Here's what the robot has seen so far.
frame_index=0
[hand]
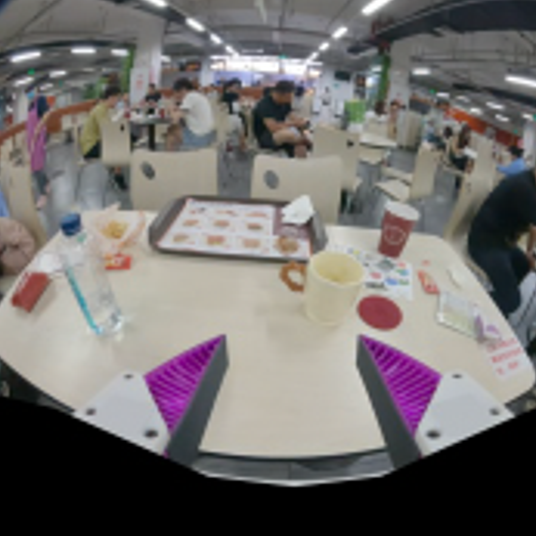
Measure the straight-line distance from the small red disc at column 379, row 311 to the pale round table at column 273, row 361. About 22.9 centimetres.
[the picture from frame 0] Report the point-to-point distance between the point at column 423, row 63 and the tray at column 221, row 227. About 776.9 centimetres.
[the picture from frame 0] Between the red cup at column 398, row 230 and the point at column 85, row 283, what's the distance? About 63.5 centimetres.
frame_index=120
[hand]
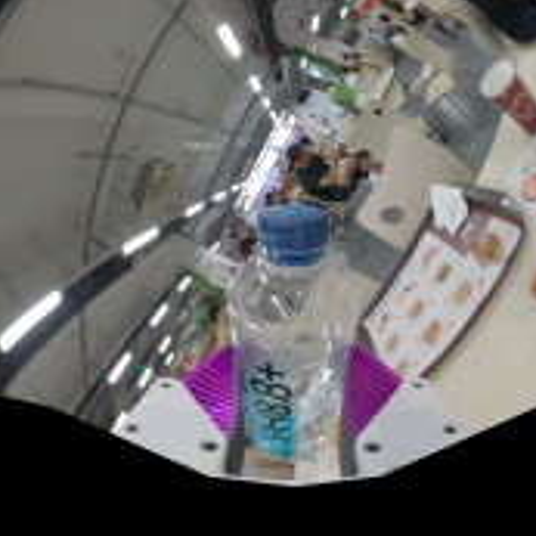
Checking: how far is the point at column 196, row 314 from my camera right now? About 754.5 centimetres.
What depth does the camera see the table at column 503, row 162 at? About 32.3 centimetres.
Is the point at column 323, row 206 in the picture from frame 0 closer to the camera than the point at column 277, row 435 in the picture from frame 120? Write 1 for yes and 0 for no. 0
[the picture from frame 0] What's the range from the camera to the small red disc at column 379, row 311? About 48.4 centimetres.
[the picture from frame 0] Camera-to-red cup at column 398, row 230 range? About 58.2 centimetres.
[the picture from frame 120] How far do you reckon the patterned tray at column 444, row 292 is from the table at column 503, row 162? About 27.7 centimetres.
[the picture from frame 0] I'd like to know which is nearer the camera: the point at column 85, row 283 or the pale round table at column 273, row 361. The point at column 85, row 283.
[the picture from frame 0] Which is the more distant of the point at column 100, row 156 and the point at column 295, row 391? The point at column 100, row 156.
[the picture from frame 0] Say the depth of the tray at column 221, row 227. About 67.9 centimetres.
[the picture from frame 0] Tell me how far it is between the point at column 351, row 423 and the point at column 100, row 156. About 287.2 centimetres.
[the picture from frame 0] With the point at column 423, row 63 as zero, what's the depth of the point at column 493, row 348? About -428.4 centimetres.
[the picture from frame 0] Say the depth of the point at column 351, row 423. About 31.1 centimetres.
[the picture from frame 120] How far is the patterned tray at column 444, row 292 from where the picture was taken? About 39.6 centimetres.
